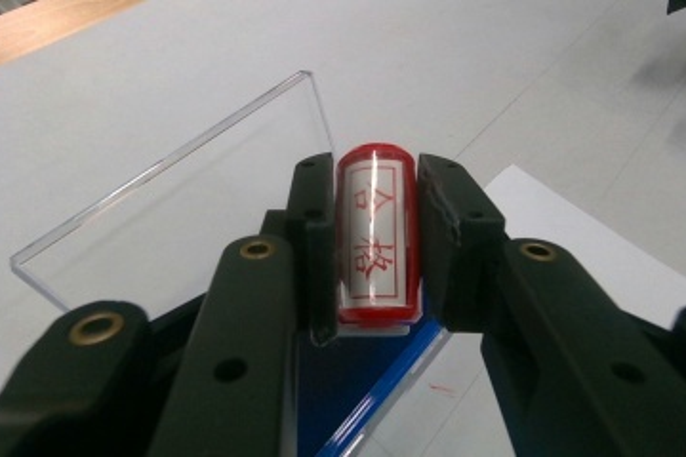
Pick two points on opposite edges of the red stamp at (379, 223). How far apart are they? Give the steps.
Real span ≈ 4.7 cm
Opposite edges: (379, 143), (379, 326)
Span in the image = 326 - 143 = 183 px
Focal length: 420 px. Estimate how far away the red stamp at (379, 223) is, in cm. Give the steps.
Distance = focal length * real span / span in the image = 420 * 4.7 / 183 = 10.8 cm
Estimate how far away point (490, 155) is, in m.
0.289
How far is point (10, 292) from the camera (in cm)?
21.7
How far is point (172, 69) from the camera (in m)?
0.314
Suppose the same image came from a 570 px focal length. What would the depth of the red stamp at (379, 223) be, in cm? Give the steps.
Distance = focal length * real span / span in the image = 570 * 4.7 / 183 = 14.6 cm
